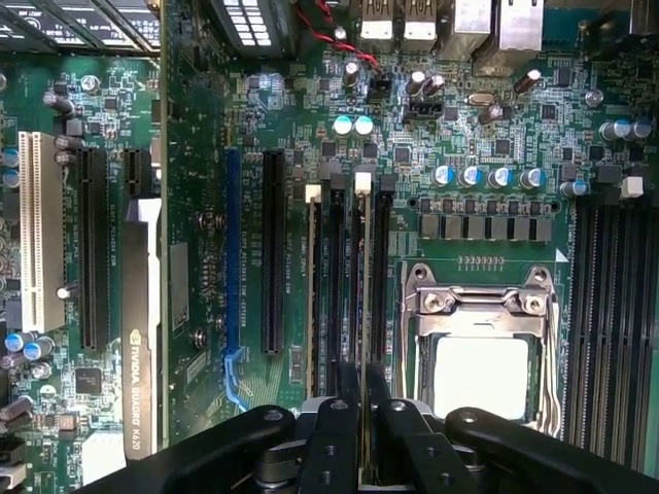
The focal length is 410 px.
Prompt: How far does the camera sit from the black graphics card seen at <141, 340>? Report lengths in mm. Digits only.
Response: 118

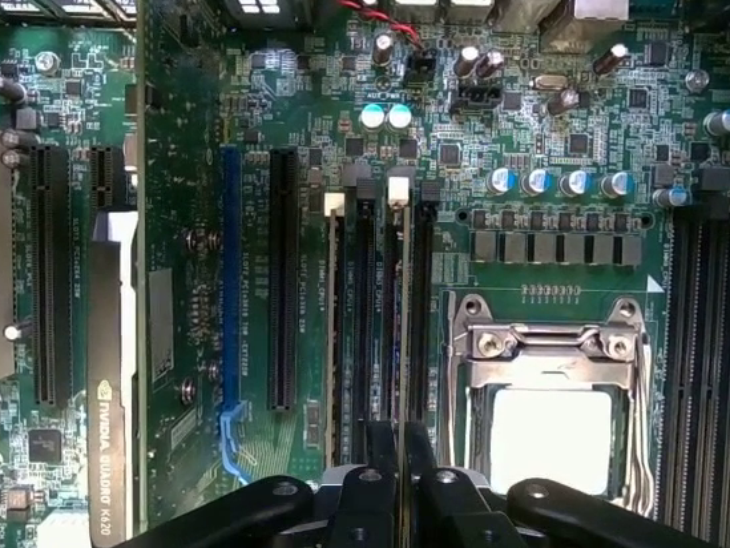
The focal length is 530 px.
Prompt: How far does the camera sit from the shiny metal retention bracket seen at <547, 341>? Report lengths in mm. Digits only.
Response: 186

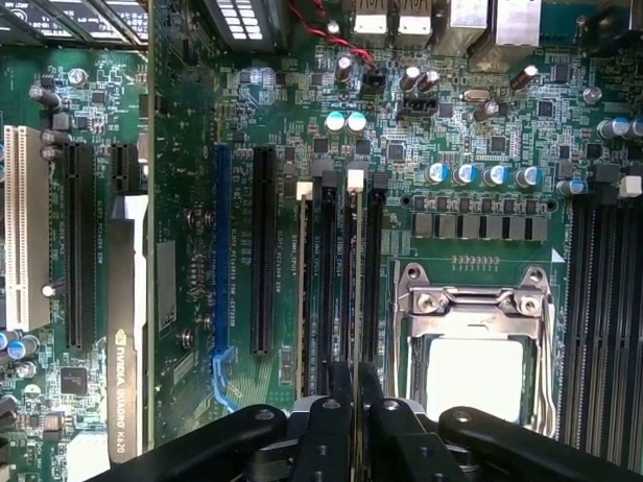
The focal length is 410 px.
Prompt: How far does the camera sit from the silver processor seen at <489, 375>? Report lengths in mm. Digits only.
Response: 182

